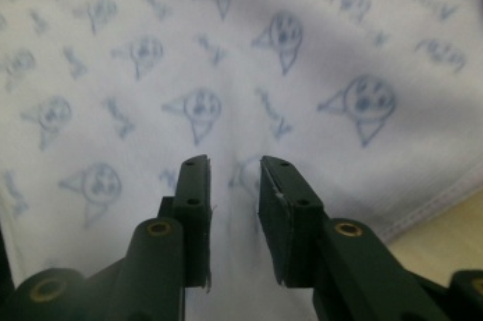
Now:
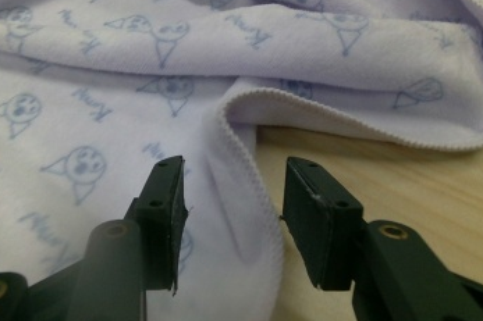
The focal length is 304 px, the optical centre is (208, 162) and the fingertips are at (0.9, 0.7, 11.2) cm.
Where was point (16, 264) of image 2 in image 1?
[339, 23]
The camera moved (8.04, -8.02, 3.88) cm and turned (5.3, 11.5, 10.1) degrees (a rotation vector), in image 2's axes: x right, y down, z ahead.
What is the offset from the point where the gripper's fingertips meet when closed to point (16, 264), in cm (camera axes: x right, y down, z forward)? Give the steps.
Same point in image 1: (339, 23)
Lens distortion: small
With the camera's turn undone = (339, 23) rotated by (-5.3, -11.5, -10.1) degrees = (247, 48)
Shift in x = 247 - 16 = 231 px
Pixels from centre = 247 - 208 = 39 px
Depth = (focal length * move right - pixels from centre * move ahead) / shift = (304 * 8.04 - 39 * 3.88) / 231 = (2444.16 - 151.32) / 231 = 2292.84 / 231 = 9.9 cm
Right of the camera = (x - centre x) * depth / focal length = (16 - 208) * 9.9 / 304 = -6.3 cm
Down from the camera = (y - centre y) * depth / focal length = (264 - 162) * 9.9 / 304 = 3.3 cm
Offset = (right, down, depth) - fingertips = (-6.3, 3.3, 9.9) - (0.9, 0.7, 11.2) = (-7.2, 2.6, -1.3) cm
If I closed now, would that point be between the fingertips? no
